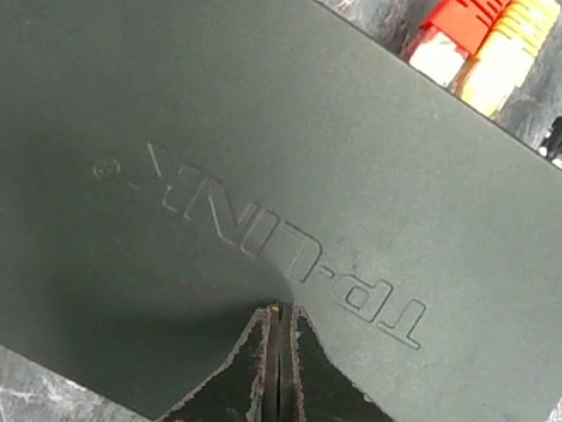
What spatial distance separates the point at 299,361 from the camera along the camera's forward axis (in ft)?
0.359

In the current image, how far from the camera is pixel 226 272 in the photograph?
0.149 metres

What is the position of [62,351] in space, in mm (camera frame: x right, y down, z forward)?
(-48, 31, 147)

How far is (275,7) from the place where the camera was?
143mm

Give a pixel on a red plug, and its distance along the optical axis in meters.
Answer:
(465, 14), 0.157 meters

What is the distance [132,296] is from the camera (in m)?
0.148

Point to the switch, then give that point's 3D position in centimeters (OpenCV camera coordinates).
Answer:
(212, 169), at (-1.5, -0.9, 14.6)

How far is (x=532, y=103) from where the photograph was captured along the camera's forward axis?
0.626ft

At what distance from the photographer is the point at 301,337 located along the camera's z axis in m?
0.124

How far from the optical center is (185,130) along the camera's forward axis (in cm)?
14.4

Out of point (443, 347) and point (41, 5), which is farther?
point (443, 347)

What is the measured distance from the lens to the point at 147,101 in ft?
0.466

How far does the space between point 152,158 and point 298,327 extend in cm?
4.8

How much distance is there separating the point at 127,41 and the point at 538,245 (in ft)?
0.343

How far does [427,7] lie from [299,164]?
0.067 meters

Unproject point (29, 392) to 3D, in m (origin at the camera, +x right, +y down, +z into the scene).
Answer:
(-0.065, 0.047, 0.170)

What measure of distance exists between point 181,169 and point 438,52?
0.215ft
